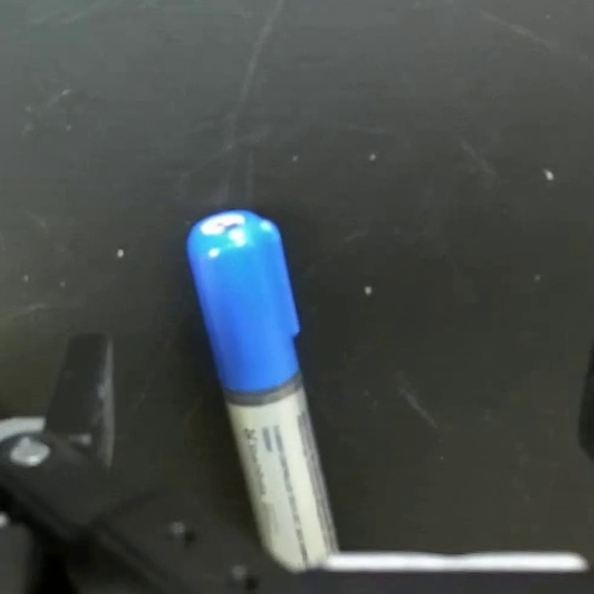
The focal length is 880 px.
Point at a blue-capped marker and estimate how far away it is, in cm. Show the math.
Pixel: (235, 238)
Opposite edges: (225, 399), (301, 382)
Size in the image = sqrt((301 - 225)^2 + (399 - 382)^2) = 78 px
Physical size: about 1.7 cm
Distance = focal length * physical size / size in the image = 880 * 1.7 / 78 = 19.2 cm
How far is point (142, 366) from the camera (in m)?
0.208
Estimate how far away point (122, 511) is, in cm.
9.5
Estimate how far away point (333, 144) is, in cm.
19.1
